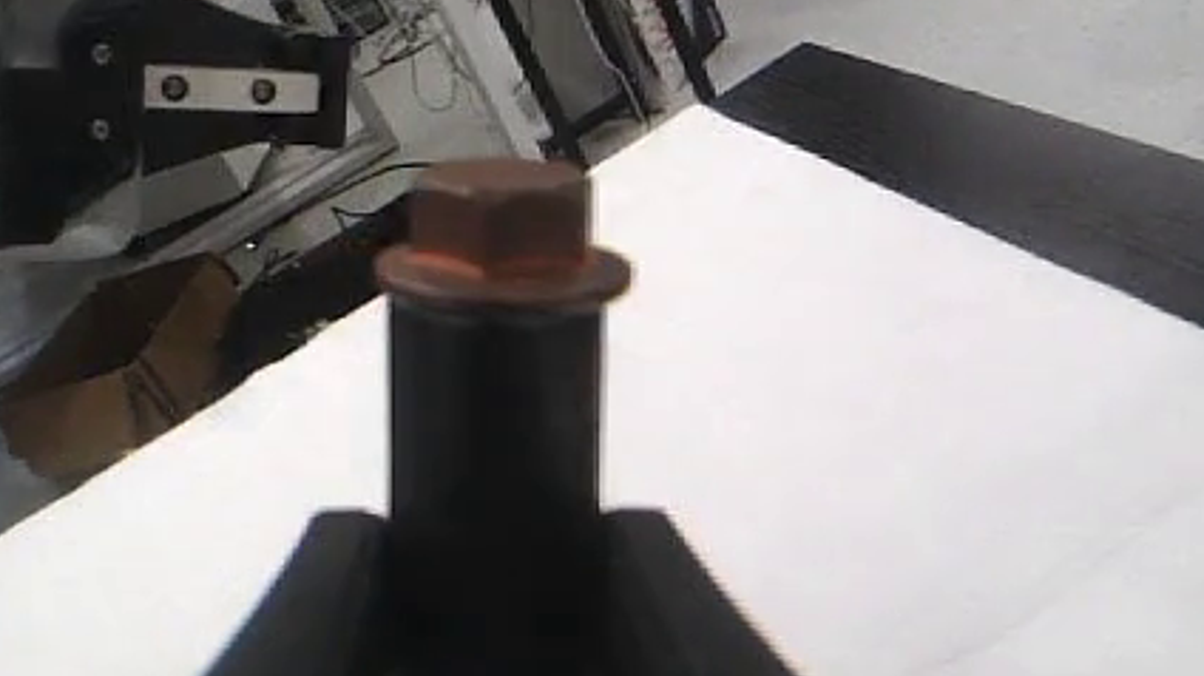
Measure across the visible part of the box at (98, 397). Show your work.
Real size: about 41.9 cm
Opposite edges: (30, 466), (225, 271)
Size in pixels = sqrt((225 - 30)^2 + (466 - 271)^2) = 276 px
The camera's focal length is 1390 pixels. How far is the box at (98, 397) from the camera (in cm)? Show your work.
Depth = focal length * real size / size in pixels = 1390 * 41.9 / 276 = 211.0 cm
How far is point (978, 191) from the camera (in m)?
0.582
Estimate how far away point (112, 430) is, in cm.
205.6
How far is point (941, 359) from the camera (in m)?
0.503
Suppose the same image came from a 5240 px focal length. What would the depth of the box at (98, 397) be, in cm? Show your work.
Depth = focal length * real size / size in pixels = 5240 * 41.9 / 276 = 795.5 cm
